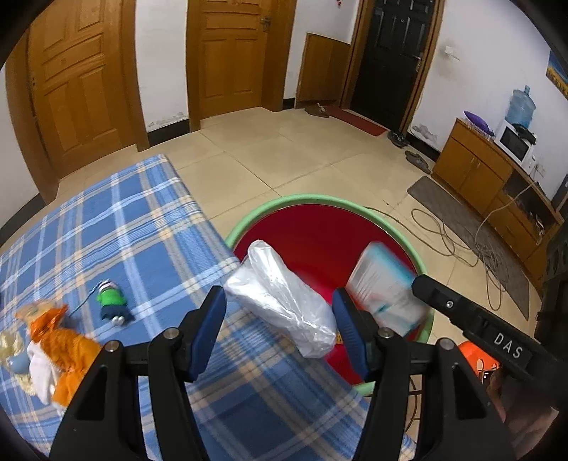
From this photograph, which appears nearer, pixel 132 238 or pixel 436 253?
pixel 132 238

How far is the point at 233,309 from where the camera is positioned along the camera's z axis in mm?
164

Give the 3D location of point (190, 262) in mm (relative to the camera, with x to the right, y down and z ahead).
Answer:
(-84, 25, 186)

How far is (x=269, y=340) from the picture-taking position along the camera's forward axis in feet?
0.494

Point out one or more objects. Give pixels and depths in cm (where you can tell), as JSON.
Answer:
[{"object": "bin", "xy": [321, 202], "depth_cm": 28.7}, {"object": "cabinet", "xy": [476, 170]}]

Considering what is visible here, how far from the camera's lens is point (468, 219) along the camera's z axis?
1.217 m

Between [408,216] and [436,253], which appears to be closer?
[436,253]

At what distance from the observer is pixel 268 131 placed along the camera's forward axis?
5.304 feet

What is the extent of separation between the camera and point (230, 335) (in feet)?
0.490

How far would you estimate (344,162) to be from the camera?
142.2cm

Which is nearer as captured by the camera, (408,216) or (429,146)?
(408,216)

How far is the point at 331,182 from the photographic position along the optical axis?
123.9cm

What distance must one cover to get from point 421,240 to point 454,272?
10.68 inches

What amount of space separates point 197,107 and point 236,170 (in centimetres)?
76.4

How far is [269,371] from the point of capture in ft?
0.443

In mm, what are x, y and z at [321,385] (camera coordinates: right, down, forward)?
(29, 110, 130)

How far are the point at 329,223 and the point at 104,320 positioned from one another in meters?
0.296

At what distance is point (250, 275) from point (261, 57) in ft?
7.429
